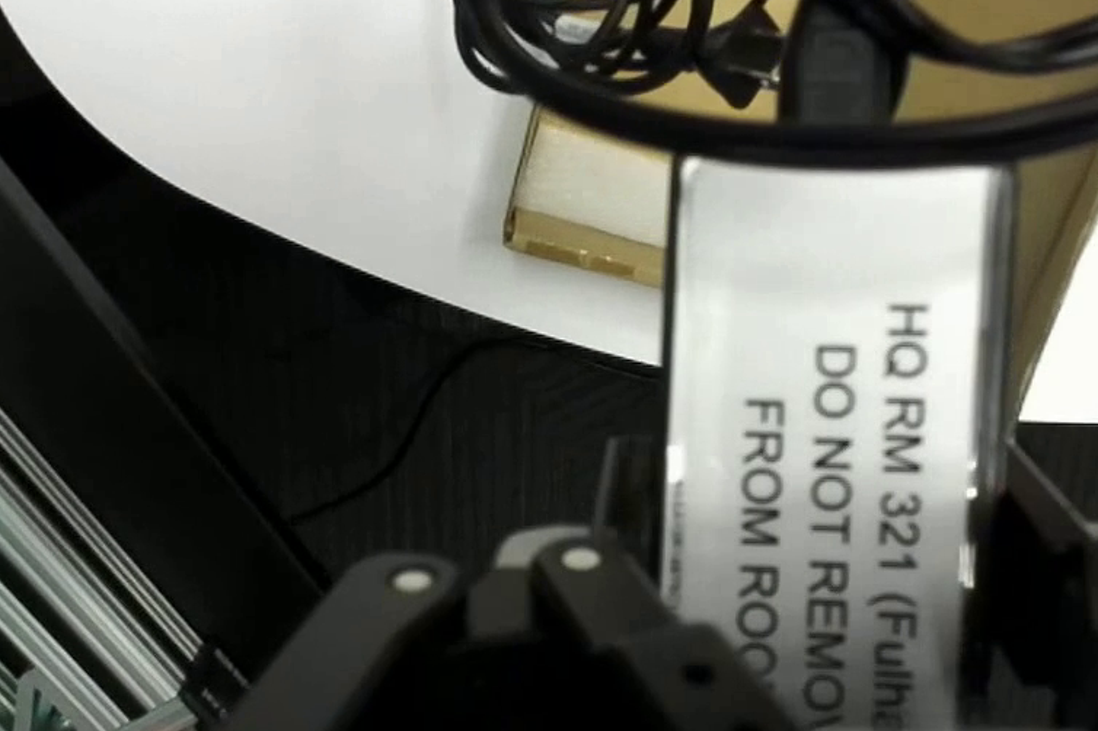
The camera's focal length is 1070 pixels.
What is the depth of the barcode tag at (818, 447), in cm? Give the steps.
True span ≈ 4.3 cm
Opposite edges: (668, 442), (999, 453)
Span in the image = √((999 - 668)² + (453 - 442)²) = 331 px
Distance = focal length · true span / span in the image = 1070 · 4.3 / 331 = 13.9 cm
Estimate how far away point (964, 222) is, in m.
0.14
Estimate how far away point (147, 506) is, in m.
0.43
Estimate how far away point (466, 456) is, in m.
1.40
